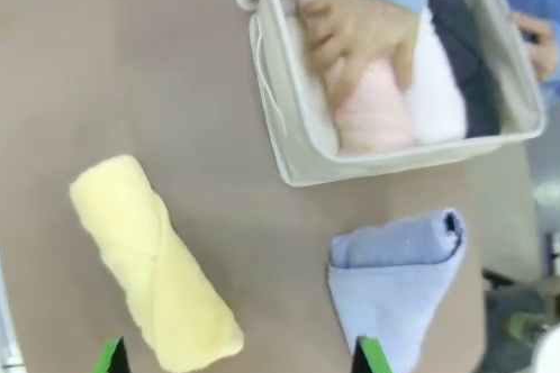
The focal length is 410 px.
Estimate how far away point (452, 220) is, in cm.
28.1
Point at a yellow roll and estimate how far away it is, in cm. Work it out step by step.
Pixel: (184, 323)
Edges: (91, 169), (211, 363)
Size in pixels = √((211 - 91)² + (363 - 169)²) = 228 px
Actual size ≈ 21.4 cm
Distance from the camera = focal length × actual size / size in pixels = 410 × 21.4 / 228 = 38.5 cm
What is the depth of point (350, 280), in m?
0.39
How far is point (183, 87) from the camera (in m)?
0.44
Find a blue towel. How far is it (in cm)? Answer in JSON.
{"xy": [393, 272], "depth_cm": 33.5}
